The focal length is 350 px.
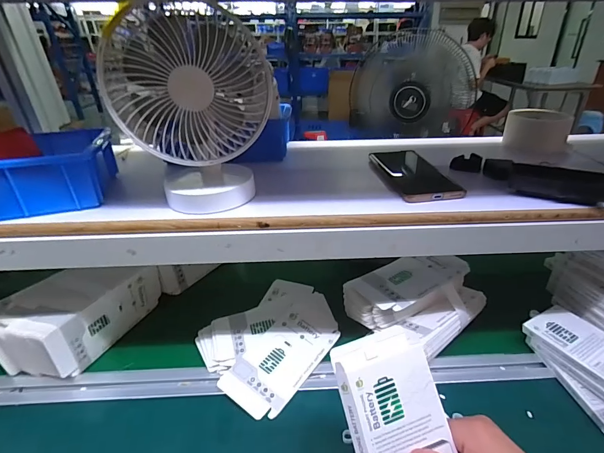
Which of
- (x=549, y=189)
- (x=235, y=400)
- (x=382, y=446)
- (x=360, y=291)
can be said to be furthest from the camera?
(x=360, y=291)

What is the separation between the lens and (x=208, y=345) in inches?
19.91

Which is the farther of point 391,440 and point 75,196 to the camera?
point 75,196

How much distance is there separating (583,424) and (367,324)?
0.931ft

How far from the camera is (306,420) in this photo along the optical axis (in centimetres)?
41.3

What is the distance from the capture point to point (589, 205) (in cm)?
36.0

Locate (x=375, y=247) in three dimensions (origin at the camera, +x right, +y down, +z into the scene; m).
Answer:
(0.084, 0.024, 0.383)

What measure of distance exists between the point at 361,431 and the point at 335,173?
0.36 m

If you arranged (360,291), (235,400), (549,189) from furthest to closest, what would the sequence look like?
(360,291)
(235,400)
(549,189)

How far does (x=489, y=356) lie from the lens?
0.48m

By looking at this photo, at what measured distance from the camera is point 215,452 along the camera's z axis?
390 millimetres

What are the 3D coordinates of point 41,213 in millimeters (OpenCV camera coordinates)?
(-277, -14, 400)

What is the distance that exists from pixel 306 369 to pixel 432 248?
0.765 feet

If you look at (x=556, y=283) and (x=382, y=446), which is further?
(x=556, y=283)

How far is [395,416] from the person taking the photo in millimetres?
296

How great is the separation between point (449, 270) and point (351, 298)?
0.496 feet

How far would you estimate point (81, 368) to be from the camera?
1.632 feet

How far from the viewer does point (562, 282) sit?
0.51 metres

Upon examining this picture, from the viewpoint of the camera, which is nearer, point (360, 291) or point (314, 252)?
point (314, 252)

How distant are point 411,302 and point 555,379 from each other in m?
0.22

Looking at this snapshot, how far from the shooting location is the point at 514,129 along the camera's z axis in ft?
1.79

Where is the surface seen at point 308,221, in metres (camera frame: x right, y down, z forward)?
(0.009, -0.005, 0.370)

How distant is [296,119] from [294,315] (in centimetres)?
238.8
